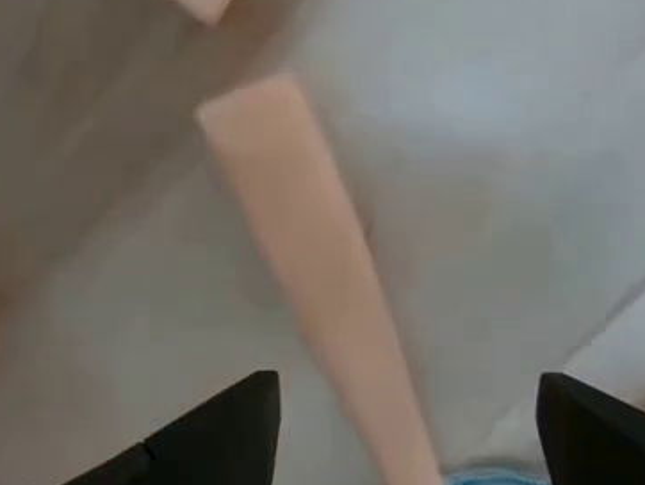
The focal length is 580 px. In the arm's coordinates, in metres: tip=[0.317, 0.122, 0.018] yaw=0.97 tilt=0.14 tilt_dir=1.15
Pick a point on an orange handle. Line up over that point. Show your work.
Orange handle: at (312, 259)
Spot straight below the gripper: (392, 351)
Error right in the image ≈ -0.018 m
Error up in the image ≈ 0.023 m
Image right, in the arm's axes = (cos(yaw), sin(yaw)) = (cos(0.97), sin(0.97)) = (0.565, 0.825)
Image up, in the arm's axes = (-sin(yaw), cos(yaw)) = (-0.825, 0.565)
Move = error right · image right + error up · image up = -0.018 · (0.565, 0.825) + 0.023 · (-0.825, 0.565) = (-0.029, -0.002) m
Target = tip + move = (0.317, 0.122) + (-0.029, -0.002) = (0.288, 0.120) m
Length of the move = √((-0.029)² + (-0.002)²) = 0.029 m
Lined up before moving (within 0.02 m)? 0.029 ≥ 0.02, so no
